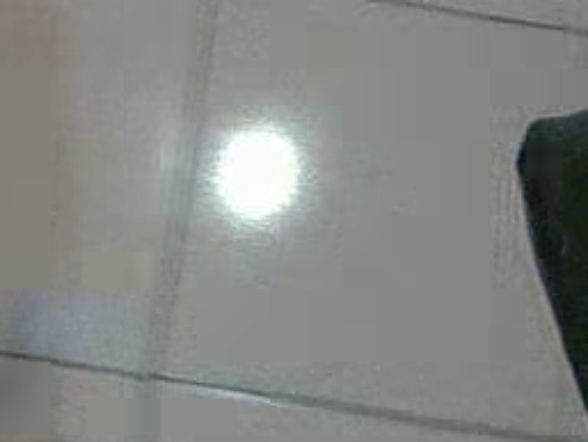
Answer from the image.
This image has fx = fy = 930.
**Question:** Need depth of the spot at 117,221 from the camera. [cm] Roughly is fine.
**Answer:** roughly 68 centimetres

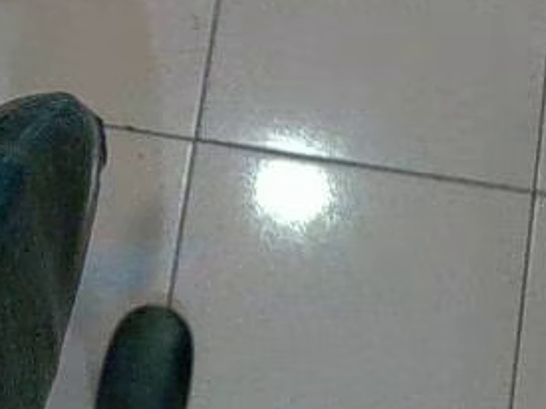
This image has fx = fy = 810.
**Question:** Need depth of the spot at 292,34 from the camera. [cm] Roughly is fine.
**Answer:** roughly 71 centimetres

